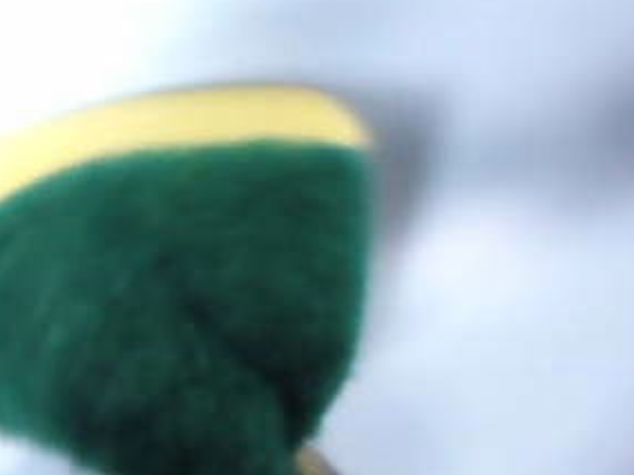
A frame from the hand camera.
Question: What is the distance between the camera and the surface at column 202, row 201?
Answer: 15.0 centimeters

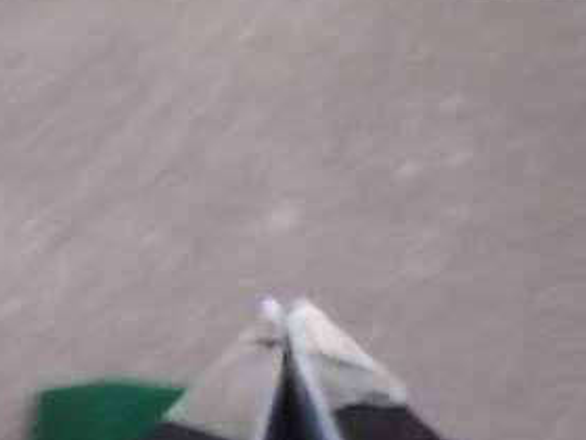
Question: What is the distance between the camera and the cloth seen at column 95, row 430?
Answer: 38.9 centimeters

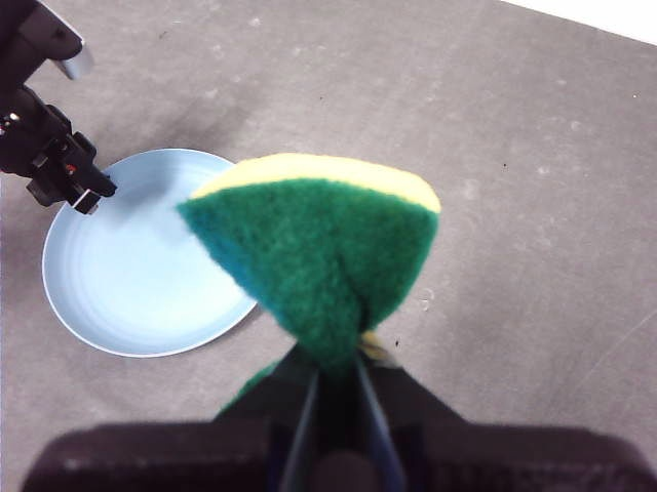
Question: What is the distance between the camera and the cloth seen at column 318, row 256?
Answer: 9.9 centimeters

